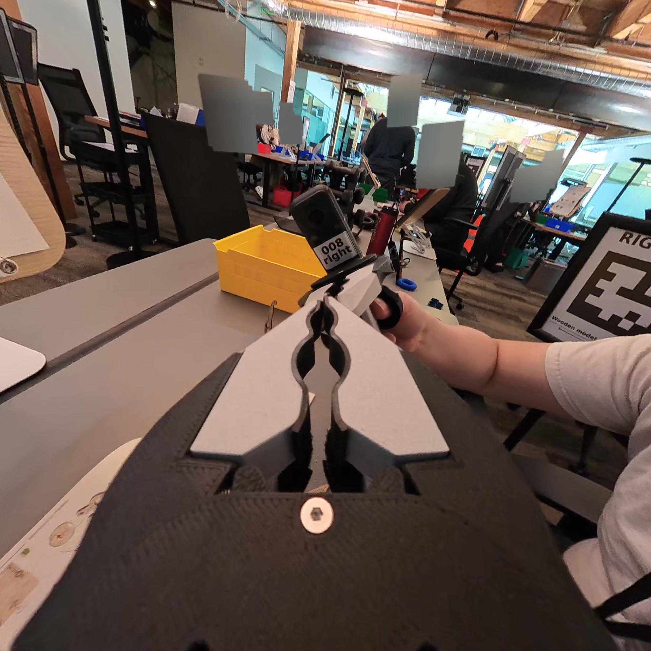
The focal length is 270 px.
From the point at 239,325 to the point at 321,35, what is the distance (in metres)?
6.829

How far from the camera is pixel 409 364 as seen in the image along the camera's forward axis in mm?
90

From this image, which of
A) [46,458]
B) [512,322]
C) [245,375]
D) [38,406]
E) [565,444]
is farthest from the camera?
[512,322]

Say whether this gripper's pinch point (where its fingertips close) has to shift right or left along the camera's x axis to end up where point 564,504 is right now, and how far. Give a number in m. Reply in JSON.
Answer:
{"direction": "right", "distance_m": 0.405}

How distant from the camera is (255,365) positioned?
0.297 feet

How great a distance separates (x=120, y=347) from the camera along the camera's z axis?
38.9 centimetres

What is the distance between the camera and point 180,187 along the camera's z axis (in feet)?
2.884

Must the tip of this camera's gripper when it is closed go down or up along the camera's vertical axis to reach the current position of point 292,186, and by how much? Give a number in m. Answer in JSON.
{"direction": "up", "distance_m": 2.209}

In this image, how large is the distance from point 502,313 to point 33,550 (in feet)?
10.885

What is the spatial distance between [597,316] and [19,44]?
315.3 centimetres

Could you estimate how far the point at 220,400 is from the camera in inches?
3.07

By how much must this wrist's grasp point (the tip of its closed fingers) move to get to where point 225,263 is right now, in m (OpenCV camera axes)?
(-0.196, -0.107, 0.386)

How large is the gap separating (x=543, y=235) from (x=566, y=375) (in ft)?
16.880

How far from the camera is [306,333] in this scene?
0.106 metres

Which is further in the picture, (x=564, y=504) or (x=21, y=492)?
(x=564, y=504)

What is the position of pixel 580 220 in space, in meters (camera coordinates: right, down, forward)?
(4.592, -1.880, 4.909)

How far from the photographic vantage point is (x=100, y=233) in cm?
211.2

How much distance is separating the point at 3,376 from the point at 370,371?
44.3cm

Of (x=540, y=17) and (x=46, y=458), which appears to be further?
(x=540, y=17)

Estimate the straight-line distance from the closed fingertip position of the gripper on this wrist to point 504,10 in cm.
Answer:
681.1

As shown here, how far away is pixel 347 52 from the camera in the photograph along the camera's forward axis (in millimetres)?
4922

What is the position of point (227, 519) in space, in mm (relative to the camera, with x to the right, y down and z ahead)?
(-18, 35, 50)

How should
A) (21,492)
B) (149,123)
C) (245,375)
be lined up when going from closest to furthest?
(245,375)
(21,492)
(149,123)

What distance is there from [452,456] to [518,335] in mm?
2923

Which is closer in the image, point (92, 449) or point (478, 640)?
point (478, 640)

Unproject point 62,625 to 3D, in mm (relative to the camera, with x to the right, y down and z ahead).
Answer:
(-39, 45, 41)

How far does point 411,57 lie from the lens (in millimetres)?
4766
